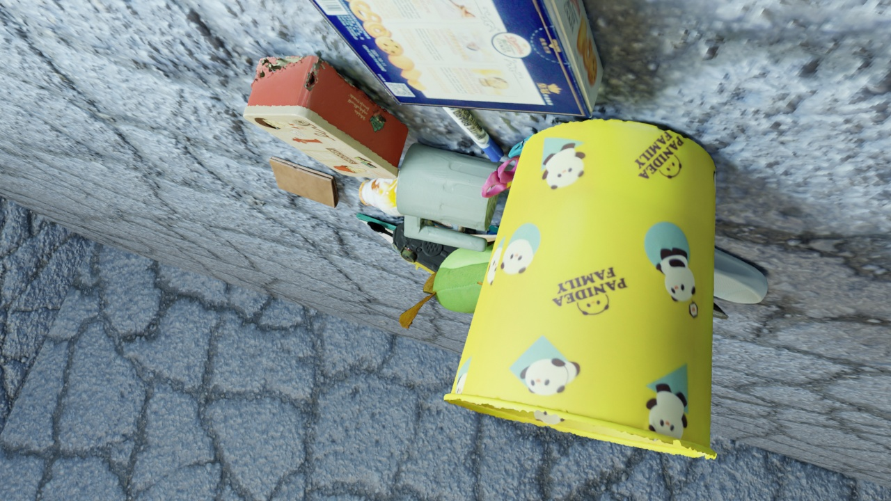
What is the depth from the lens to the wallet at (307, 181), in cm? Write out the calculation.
Opposite edges: (273, 171), (338, 193)
Actual span across the line of sight ≈ 10.7 cm
Span in pixels = sqrt((338 - 273)^2 + (193 - 171)^2) = 69 px
Focal length ≈ 640 px
Distance from the camera = focal length * actual span / span in pixels = 640 * 10.7 / 69 = 99.2 cm
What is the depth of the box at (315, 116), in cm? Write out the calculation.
Opposite edges: (255, 72), (401, 157)
Actual span across the line of sight ≈ 17.4 cm
Span in pixels = sqrt((401 - 255)^2 + (157 - 72)^2) = 169 px
Distance from the camera = focal length * actual span / span in pixels = 640 * 17.4 / 169 = 65.9 cm
